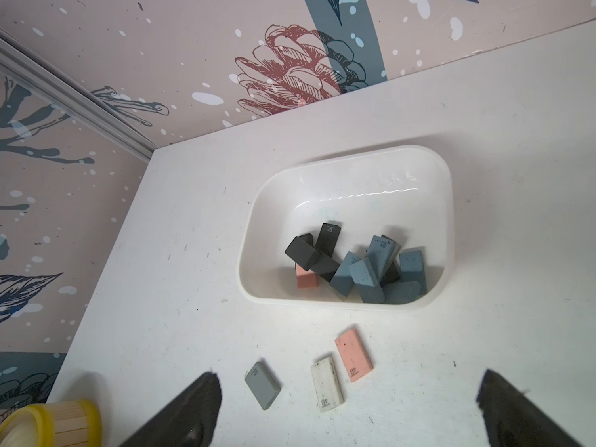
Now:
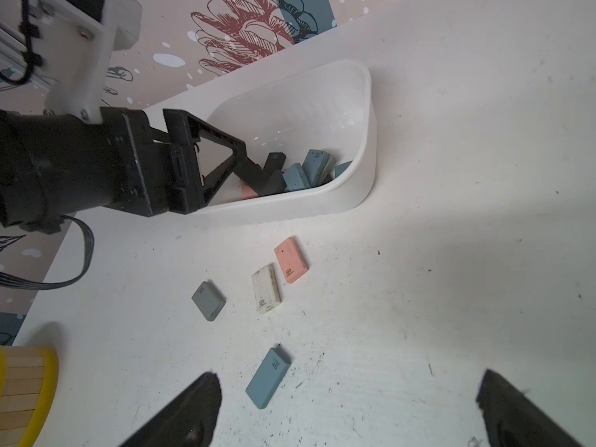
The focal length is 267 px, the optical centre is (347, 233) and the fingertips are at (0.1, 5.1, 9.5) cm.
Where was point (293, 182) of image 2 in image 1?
[360, 277]
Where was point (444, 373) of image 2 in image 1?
out of view
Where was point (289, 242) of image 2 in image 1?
[351, 334]
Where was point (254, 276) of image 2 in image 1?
[314, 367]
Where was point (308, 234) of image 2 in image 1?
[371, 325]
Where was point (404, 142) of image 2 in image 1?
[476, 232]
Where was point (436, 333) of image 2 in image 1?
out of view
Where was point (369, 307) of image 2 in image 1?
[446, 429]
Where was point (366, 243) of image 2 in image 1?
[439, 350]
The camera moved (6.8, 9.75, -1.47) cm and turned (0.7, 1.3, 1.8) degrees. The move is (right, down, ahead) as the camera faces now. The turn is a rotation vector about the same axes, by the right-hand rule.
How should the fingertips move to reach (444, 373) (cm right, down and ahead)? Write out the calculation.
In image 1: out of view, so can't triangulate
Depth ≈ 21.0 cm
Right of the camera ≈ 7.6 cm
Down from the camera ≈ 10.2 cm
Offset = (right, down, depth) − fingertips = (7.6, 10.2, 21.0) − (0.1, 5.1, 9.5) = (7.5, 5.1, 11.5) cm
Is that point where the fingertips would close? no
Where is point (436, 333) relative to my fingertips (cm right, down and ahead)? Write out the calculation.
In image 1: out of view, so can't triangulate
Depth ≈ 22.3 cm
Right of the camera ≈ 7.4 cm
Down from the camera ≈ 7.7 cm
Offset = (right, down, depth) − fingertips = (7.4, 7.7, 22.3) − (0.1, 5.1, 9.5) = (7.3, 2.6, 12.8) cm
Is that point where the fingertips would close? no
